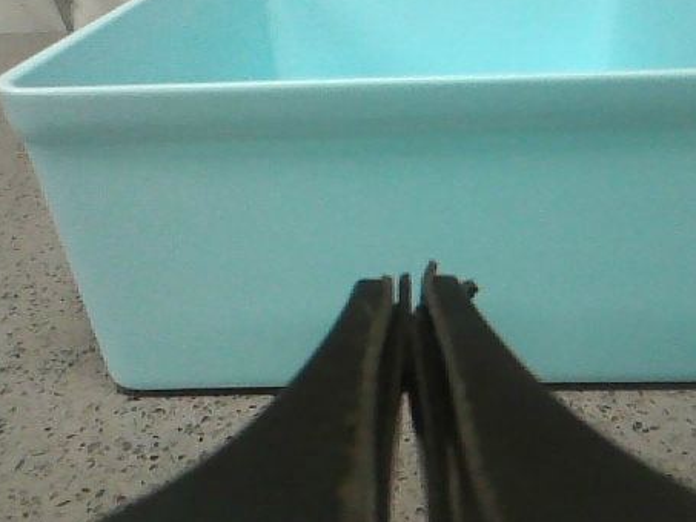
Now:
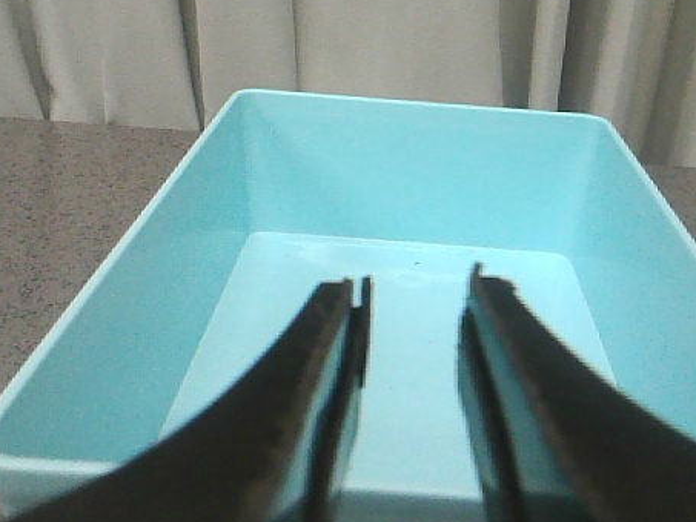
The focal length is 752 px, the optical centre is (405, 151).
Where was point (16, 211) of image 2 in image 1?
hidden
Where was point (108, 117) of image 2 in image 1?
hidden
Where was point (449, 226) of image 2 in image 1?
[479, 59]
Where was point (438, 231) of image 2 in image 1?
[469, 66]
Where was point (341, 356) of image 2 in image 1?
on the gripper
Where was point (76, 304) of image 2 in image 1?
[87, 32]
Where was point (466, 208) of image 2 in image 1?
[495, 37]
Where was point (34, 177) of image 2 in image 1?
hidden
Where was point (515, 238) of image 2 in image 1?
[549, 65]
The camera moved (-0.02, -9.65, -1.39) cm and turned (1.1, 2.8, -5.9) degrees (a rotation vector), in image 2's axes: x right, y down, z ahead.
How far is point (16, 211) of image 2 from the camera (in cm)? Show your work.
In image 1: hidden, so can't triangulate
Depth by eye ≈ 52.3 cm
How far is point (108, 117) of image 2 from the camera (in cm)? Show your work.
In image 1: hidden, so can't triangulate
Depth by eye ≈ 67.7 cm
